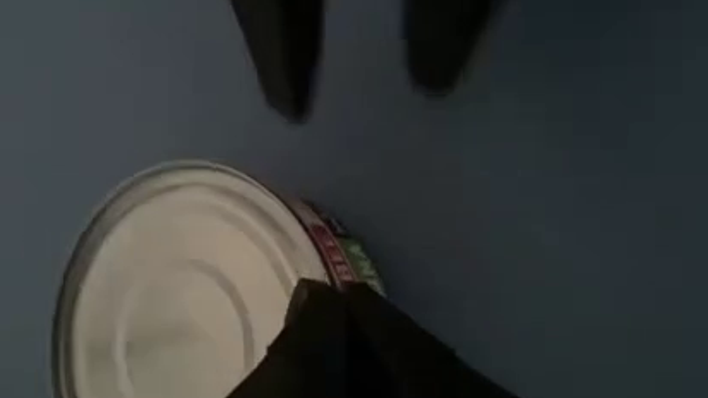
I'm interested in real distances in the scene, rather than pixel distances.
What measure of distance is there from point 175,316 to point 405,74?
0.10 m

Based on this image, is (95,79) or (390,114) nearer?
(390,114)

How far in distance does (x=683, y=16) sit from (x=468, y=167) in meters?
0.07

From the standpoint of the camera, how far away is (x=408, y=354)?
0.248 feet

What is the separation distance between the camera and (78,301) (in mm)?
128

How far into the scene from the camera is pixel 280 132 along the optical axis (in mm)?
172

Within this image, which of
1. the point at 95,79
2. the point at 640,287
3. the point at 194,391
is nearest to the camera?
the point at 194,391

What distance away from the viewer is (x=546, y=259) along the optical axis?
14.8 cm

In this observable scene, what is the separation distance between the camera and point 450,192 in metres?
0.16

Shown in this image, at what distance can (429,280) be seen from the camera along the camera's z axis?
15.3cm

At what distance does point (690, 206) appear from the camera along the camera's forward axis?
143 mm

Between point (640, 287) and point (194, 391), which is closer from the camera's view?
point (194, 391)

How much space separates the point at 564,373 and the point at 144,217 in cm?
10.9

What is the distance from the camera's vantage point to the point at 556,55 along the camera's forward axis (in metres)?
0.16

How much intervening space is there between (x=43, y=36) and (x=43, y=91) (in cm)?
2.3

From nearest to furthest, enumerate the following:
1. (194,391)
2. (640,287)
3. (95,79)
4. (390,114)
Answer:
(194,391), (640,287), (390,114), (95,79)

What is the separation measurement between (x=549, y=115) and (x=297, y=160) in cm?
7.2

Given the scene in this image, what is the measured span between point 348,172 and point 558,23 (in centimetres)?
7.1

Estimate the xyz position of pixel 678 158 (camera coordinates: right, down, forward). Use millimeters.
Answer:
(80, -10, 146)

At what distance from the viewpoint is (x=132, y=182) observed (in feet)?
0.41

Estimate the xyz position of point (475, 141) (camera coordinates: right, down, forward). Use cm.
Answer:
(3.3, -1.6, 15.8)

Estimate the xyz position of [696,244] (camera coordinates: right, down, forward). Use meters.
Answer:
(0.082, 0.011, 0.141)

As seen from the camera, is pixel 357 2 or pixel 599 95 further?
pixel 357 2
